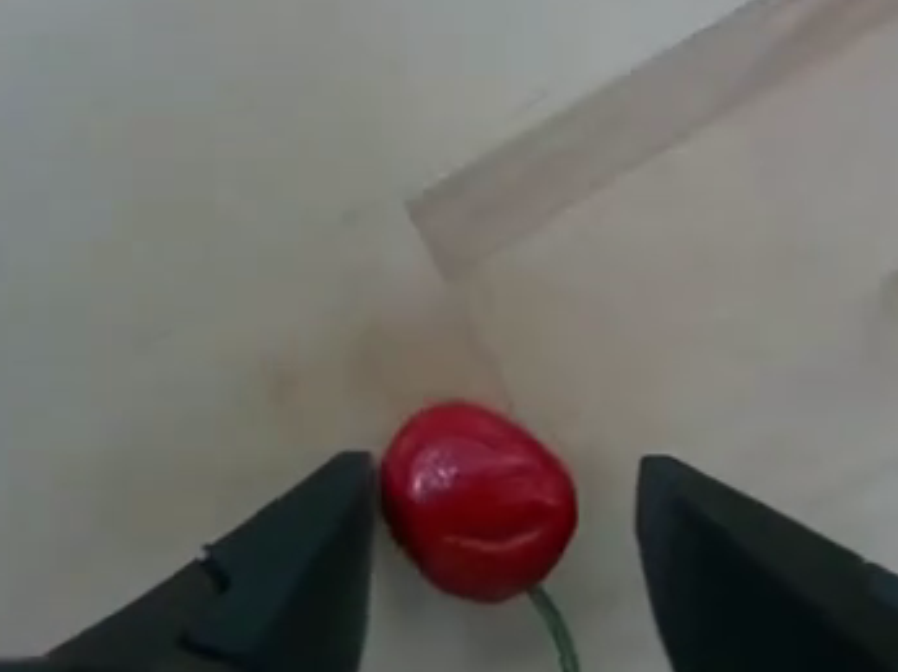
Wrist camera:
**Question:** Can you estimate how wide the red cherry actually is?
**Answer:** Around 24 millimeters

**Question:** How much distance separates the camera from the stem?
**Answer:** Around 119 millimeters

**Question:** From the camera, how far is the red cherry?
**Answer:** Around 96 millimeters

